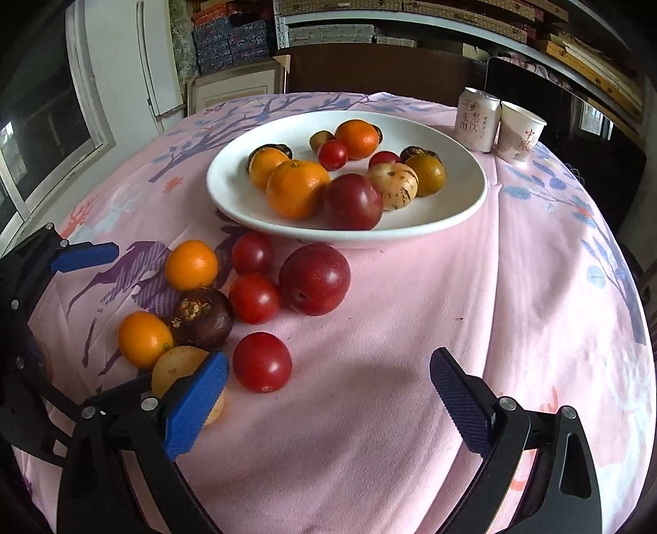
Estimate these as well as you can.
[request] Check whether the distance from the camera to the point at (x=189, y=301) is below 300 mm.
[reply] Yes.
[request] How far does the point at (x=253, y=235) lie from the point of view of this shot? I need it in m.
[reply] Approx. 0.152 m.
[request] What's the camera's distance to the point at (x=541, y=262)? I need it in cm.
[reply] Approx. 15.6 cm.
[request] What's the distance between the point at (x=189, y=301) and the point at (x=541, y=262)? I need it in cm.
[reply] Approx. 26.2 cm.
